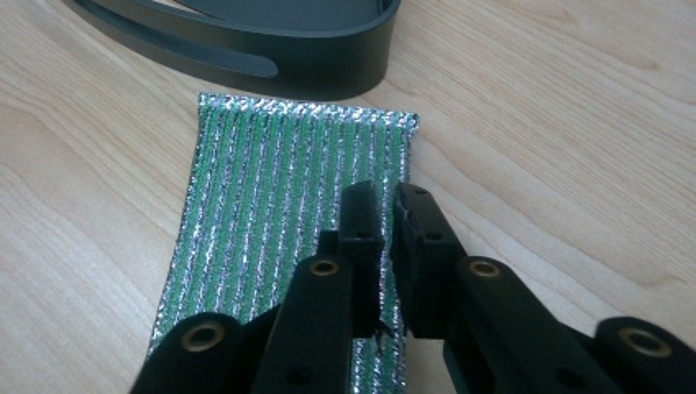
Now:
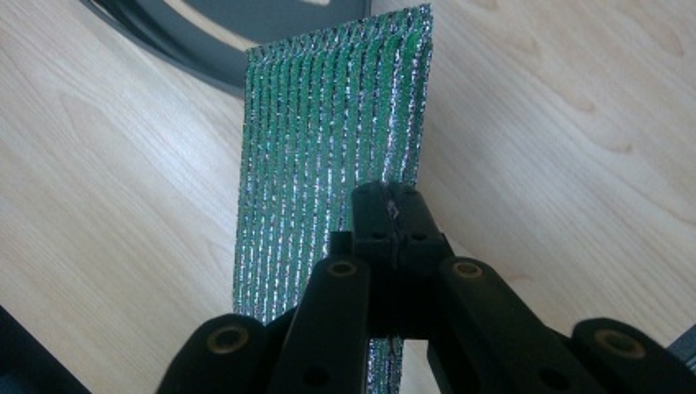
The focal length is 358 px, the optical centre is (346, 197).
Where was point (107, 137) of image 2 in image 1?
[39, 147]
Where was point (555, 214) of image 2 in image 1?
[669, 186]
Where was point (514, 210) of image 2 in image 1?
[615, 187]
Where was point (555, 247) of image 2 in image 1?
[690, 229]
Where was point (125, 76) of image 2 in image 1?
[80, 74]
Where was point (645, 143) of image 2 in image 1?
out of view
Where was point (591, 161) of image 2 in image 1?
[682, 119]
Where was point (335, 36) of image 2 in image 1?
moved
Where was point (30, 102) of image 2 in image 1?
out of view
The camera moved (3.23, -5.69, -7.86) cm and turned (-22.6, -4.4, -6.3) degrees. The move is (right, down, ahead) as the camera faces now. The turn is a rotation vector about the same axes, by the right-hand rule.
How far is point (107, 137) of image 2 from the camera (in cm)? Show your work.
Match in image 1: (39, 147)
Lens distortion: small
With the camera's turn undone = (39, 147) rotated by (22.6, 4.4, 6.3) degrees = (55, -43)
Parallax in y = -43 - 137 = -180 px
Pixels from centre = -43 - 197 = -240 px
Depth = (focal length · move down - pixels from centre · move ahead) / parallax = (358 · (-5.69) - (-240) · (-7.86)) / (-180) = (-2037.02 - 1886.4) / (-180) = -3923.42 / (-180) = 21.8 cm
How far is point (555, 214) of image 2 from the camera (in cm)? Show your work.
Match in image 1: (669, 186)
Lens distortion: small
With the camera's turn undone = (669, 186) rotated by (22.6, 4.4, 6.3) degrees = (759, 73)
Parallax in x = 759 - 555 = 204 px
Pixels from centre = 759 - 346 = 413 px
Depth = (focal length · move right - pixels from centre · move ahead) / parallax = (358 · 3.23 - 413 · (-7.86)) / 204 = (1156.34 - (-3246.18)) / 204 = 4402.52 / 204 = 21.6 cm
